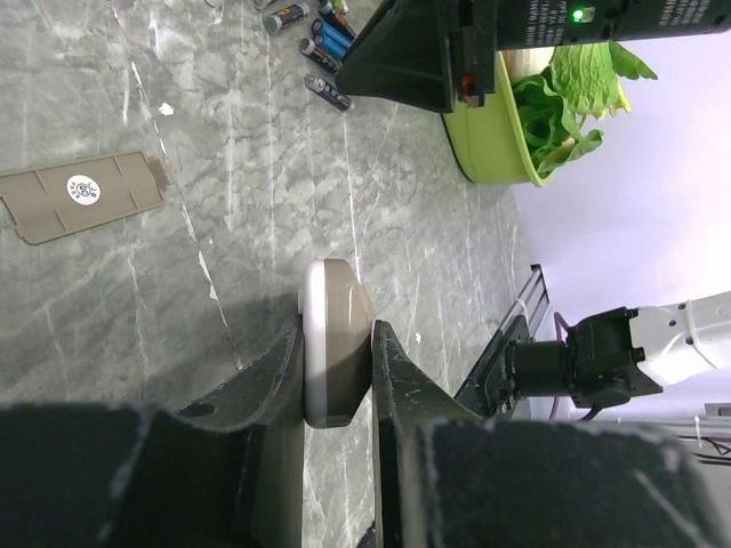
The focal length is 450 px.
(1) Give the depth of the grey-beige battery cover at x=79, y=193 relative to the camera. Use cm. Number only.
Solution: 16.0
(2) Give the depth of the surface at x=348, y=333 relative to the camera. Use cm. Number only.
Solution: 12.4
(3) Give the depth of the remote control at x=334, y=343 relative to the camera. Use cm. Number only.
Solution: 12.2
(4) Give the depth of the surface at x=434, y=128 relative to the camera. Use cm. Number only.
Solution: 46.3
